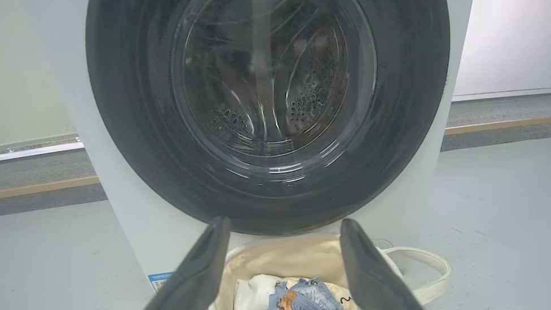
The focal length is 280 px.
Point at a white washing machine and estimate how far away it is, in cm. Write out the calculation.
Pixel: (257, 104)
Edges: (82, 140), (441, 140)
Apparent size = 441 − 82 = 359 px
Actual size ≈ 58.3 cm
Depth = focal length × actual size ÷ apparent size = 280 × 58.3 ÷ 359 = 45.5 cm
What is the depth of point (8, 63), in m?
1.00
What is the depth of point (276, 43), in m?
0.42
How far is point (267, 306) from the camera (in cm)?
50.1
